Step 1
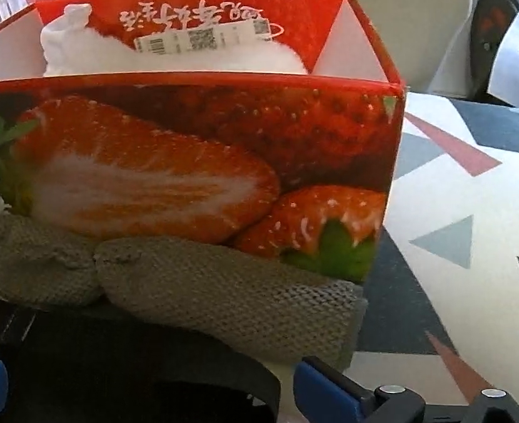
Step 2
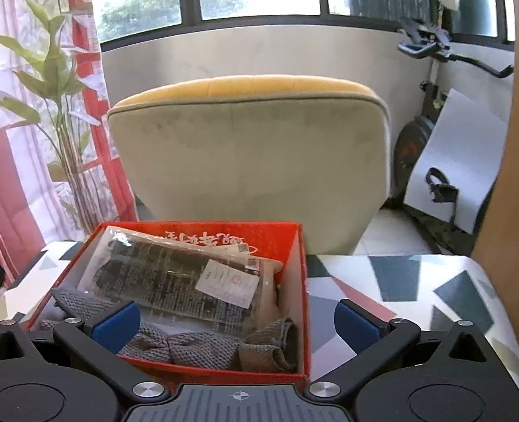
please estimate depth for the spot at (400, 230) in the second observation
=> 57.1 in.
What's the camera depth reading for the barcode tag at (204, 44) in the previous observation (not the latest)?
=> 16.5 in.
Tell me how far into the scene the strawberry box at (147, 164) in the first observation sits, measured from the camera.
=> 9.6 in.
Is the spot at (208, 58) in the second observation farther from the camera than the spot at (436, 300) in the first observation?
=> Yes.
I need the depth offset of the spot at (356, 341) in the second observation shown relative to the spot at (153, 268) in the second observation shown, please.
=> -10.1 in.
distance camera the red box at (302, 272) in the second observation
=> 12.8 in.
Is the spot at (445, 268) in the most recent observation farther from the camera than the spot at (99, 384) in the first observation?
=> Yes.
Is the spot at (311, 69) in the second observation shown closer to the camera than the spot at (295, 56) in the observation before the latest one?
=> No.
